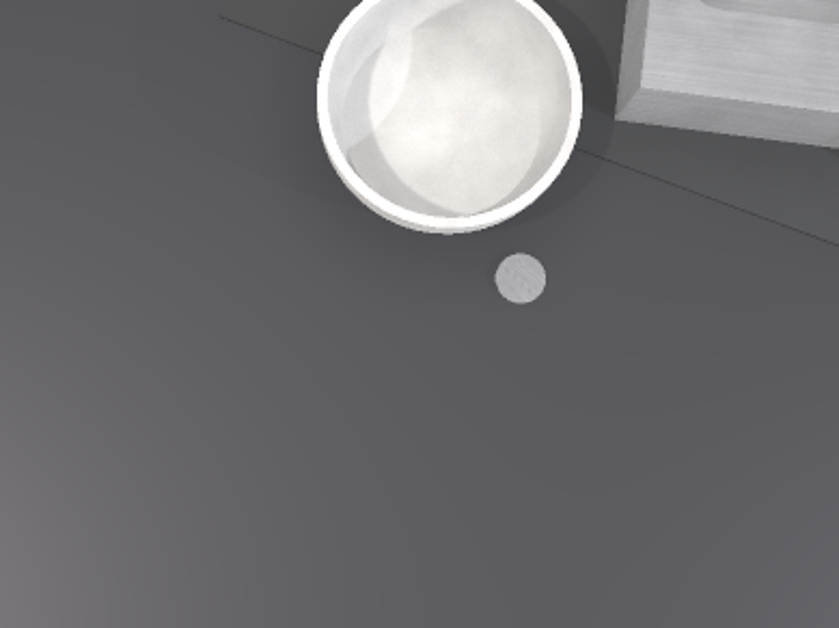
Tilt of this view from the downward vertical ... 11 deg
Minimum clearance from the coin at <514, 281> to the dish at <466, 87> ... 2 cm
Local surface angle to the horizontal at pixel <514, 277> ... 0 deg
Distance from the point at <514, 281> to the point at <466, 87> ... 10 cm
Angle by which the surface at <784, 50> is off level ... 0 deg
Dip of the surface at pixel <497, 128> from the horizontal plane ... 0 deg
